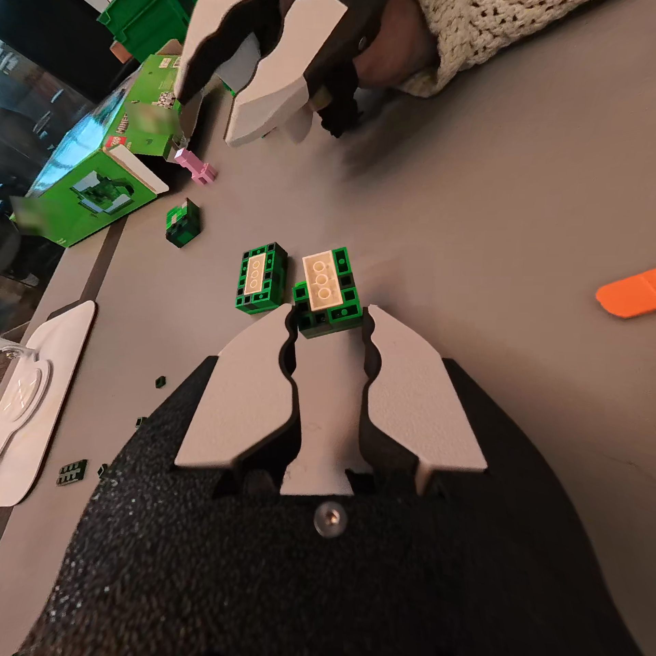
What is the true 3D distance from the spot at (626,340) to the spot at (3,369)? 3649 mm
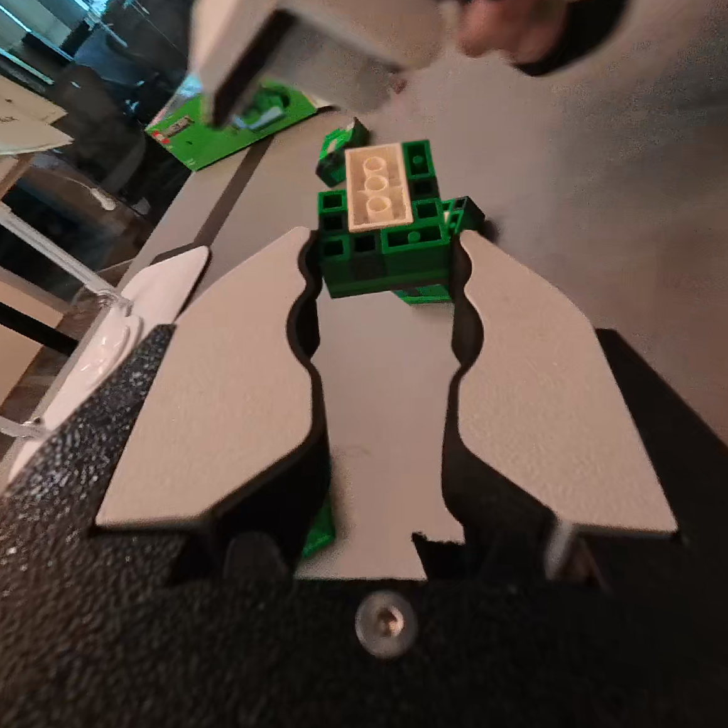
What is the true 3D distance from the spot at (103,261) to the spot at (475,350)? 4076 mm
